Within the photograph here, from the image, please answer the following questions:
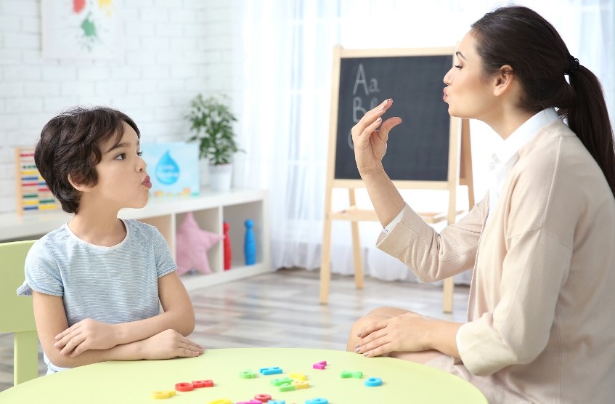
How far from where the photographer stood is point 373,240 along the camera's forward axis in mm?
5145

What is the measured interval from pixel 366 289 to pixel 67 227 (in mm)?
3233

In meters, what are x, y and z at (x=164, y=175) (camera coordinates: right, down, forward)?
(-0.85, -0.16, 5.01)

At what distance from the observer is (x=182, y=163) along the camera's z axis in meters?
5.09

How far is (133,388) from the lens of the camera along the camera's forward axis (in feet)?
4.38

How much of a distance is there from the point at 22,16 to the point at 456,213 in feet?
8.38

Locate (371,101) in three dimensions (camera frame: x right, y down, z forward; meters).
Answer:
(0.34, -0.54, 4.53)

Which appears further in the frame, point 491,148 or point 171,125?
point 171,125

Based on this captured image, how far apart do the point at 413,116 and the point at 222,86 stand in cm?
179

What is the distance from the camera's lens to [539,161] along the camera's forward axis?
4.77 feet

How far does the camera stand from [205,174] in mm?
5828

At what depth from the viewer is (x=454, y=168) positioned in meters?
4.27

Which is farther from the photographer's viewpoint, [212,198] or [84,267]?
[212,198]

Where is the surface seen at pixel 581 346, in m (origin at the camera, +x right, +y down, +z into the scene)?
(0.48, 0.25, 1.47)

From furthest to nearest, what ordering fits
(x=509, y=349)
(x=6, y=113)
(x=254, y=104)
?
(x=254, y=104) > (x=6, y=113) > (x=509, y=349)

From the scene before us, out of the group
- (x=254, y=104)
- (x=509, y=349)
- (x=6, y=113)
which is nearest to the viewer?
(x=509, y=349)

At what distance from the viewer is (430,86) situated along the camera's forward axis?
4.37m

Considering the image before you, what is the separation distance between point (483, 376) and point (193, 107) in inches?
173

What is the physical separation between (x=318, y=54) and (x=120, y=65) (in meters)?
1.23

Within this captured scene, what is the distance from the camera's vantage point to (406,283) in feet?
16.6

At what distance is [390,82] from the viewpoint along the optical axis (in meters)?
4.49

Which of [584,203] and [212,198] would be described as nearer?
[584,203]

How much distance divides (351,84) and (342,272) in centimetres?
128
